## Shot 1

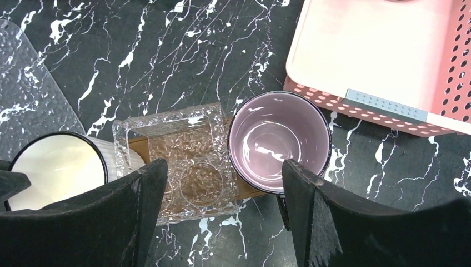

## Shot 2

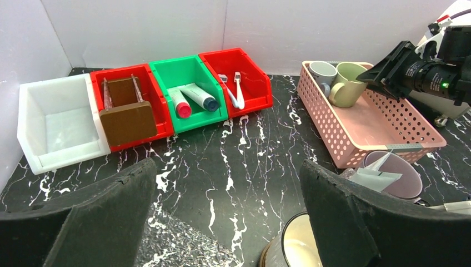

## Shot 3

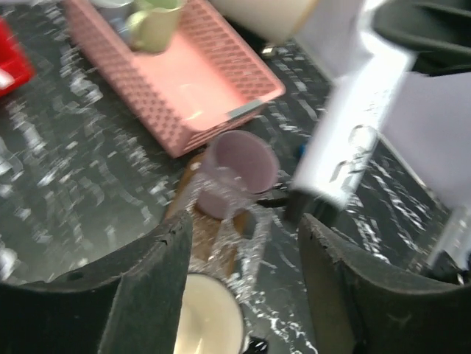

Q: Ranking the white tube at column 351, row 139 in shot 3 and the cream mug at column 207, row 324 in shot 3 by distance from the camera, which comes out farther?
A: the cream mug
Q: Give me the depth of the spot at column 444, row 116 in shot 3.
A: approx. 69.1 cm
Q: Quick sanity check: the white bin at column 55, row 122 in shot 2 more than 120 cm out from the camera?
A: no
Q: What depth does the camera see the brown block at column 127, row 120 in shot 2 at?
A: approx. 38.0 cm
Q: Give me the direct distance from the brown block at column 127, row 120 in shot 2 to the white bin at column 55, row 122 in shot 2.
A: approx. 23.4 cm
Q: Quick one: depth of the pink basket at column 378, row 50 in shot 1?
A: approx. 32.9 cm
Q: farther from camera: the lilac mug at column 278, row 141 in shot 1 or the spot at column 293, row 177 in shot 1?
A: the lilac mug at column 278, row 141 in shot 1
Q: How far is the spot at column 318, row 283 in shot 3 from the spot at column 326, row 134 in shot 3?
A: approx. 8.4 cm
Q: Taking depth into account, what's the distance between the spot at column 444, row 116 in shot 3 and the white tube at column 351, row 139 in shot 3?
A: approx. 68.2 cm
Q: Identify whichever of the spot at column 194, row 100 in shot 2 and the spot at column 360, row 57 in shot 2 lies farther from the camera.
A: the spot at column 360, row 57 in shot 2
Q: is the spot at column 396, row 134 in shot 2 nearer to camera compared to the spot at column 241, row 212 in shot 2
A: no
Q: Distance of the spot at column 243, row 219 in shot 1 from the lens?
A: approx. 30.3 cm
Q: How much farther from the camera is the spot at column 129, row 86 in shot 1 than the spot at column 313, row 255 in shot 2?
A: 6.9 cm
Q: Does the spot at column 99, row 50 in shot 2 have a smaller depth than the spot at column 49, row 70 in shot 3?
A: no
